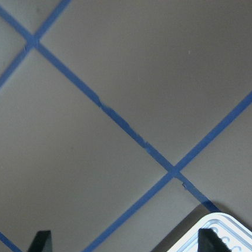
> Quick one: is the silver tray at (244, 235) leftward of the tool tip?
No.
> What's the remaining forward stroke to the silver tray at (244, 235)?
179 mm or so.
